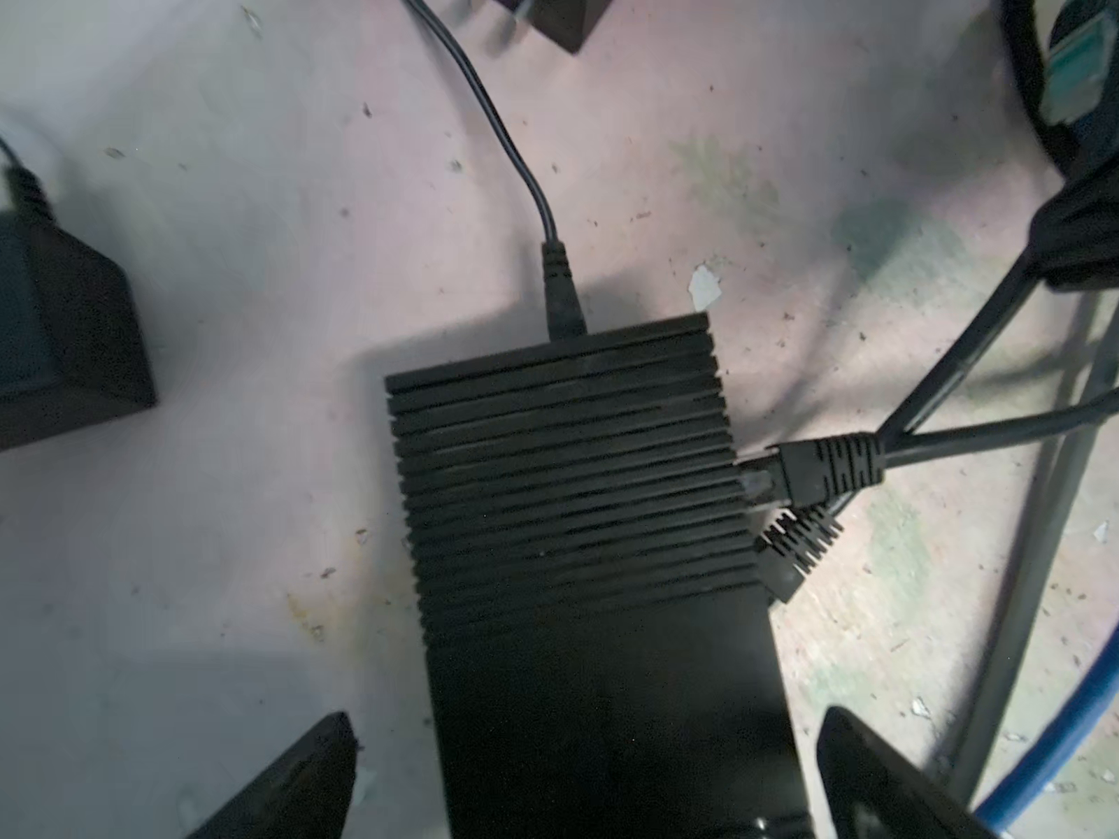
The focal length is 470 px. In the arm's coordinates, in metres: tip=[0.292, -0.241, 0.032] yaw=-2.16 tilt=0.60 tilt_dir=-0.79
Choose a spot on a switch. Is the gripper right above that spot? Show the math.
Switch: at (568, 472)
Where the gripper would land: (578, 730)
Offset right in the picture ≈ -0.004 m
Offset up in the picture ≈ 0.047 m
Picture right, in the arm's axes = (cos(yaw), sin(yaw)) = (cos(-2.16), sin(-2.16)) = (-0.556, -0.831)
Picture up, in the arm's axes = (-sin(yaw), cos(yaw)) = (0.831, -0.556)
Move = offset right × picture right + offset up × picture up = -0.004 × (-0.556, -0.831) + 0.047 × (0.831, -0.556) = (0.041, -0.023) m
Target = tip + move = (0.292, -0.241) + (0.041, -0.023) = (0.333, -0.264) m
Distance to move = √(0.041² + (-0.023)²) = 0.047 m
Lined up (within 0.02 m)? 0.047 ≥ 0.02, so no
